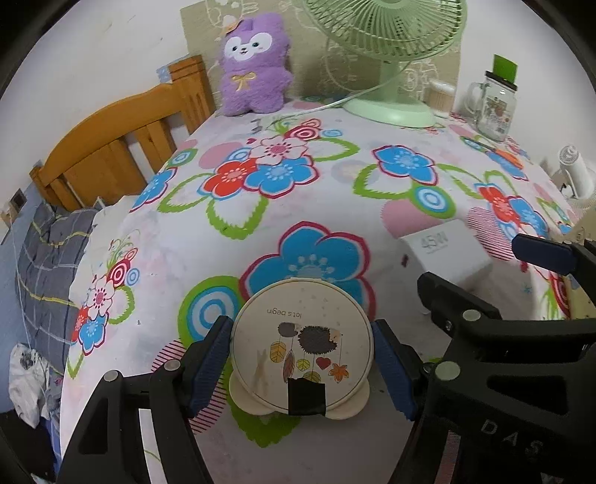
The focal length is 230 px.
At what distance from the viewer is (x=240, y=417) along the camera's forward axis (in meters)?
0.098

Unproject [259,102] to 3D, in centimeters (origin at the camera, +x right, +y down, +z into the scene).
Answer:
(-7.2, -27.2, 32.4)

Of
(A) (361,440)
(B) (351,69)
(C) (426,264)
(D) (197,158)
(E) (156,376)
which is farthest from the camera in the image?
(B) (351,69)

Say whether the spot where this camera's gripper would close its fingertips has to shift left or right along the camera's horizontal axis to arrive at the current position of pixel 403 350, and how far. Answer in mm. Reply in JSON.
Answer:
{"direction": "right", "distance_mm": 43}

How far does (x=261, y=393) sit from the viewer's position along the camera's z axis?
9.4cm

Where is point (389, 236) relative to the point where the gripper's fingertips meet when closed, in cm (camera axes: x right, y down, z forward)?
(6.5, -5.2, 2.9)

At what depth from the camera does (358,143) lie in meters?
0.245

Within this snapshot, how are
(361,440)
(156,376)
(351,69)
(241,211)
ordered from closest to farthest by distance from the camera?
(156,376)
(361,440)
(241,211)
(351,69)

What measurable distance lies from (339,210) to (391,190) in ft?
0.193

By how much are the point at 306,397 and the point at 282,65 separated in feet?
1.492

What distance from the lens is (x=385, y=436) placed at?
0.282ft

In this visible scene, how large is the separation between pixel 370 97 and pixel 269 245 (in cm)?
33.6

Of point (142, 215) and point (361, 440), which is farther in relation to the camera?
point (142, 215)

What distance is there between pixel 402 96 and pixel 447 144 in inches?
6.67

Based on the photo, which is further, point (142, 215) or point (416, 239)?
point (142, 215)

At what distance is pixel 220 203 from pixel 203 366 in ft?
0.513

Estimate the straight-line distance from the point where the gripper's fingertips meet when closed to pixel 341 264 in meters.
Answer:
0.045

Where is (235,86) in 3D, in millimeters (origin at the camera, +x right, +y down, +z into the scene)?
(-112, -299, 300)

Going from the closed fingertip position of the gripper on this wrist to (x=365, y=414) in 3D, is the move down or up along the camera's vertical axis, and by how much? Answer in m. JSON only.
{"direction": "down", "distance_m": 0.044}

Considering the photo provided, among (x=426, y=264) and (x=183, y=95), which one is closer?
(x=426, y=264)

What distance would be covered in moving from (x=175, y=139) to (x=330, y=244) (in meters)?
0.555

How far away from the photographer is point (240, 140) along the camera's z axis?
0.277 m

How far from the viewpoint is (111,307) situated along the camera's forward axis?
0.140 meters

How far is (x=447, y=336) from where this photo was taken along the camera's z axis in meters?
0.113

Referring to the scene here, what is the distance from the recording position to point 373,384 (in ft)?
0.341

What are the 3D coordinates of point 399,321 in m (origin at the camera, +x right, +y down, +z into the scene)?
(0.058, 0.036, 0.122)

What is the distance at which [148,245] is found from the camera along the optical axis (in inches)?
6.89
